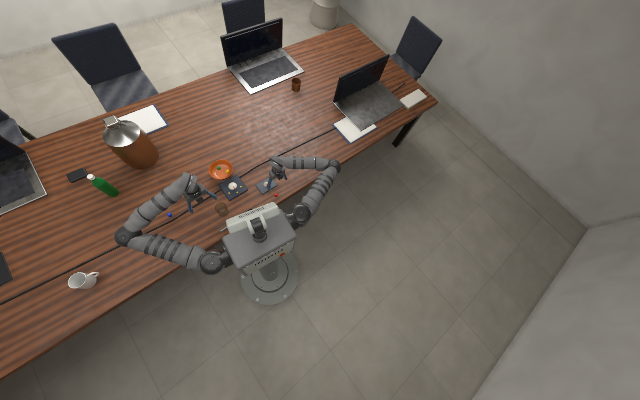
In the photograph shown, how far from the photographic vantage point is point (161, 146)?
189.6cm

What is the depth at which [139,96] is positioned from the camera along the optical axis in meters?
2.365

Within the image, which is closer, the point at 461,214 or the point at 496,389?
the point at 496,389

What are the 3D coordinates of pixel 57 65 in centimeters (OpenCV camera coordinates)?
(-311.2, -159.5, 293.5)

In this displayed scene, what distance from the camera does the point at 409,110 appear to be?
245.0 centimetres

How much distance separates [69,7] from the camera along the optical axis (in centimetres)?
288.2

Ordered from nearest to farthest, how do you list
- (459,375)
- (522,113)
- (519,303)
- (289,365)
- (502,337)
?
1. (289,365)
2. (459,375)
3. (502,337)
4. (519,303)
5. (522,113)

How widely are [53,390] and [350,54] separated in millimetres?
3823

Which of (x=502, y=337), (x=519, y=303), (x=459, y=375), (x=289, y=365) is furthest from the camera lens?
(x=519, y=303)

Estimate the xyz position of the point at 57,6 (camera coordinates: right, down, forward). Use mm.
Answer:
(-2988, -2203, 2818)

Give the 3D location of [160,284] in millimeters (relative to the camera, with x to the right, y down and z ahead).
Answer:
(-1407, 745, 2184)

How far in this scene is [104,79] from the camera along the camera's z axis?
92.38 inches

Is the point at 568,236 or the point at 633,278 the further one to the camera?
the point at 568,236

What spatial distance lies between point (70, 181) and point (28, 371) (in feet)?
4.853

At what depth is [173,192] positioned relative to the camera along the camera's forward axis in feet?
3.568

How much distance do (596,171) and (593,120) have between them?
1.972 feet

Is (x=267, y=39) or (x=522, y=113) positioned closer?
(x=267, y=39)

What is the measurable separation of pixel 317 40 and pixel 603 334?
3.577 m

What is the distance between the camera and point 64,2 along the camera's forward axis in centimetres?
282.8

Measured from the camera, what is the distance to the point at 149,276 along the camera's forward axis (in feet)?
5.027

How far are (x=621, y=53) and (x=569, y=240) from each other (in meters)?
2.010

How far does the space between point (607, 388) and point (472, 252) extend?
1.351 m

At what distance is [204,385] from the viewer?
195.0 cm
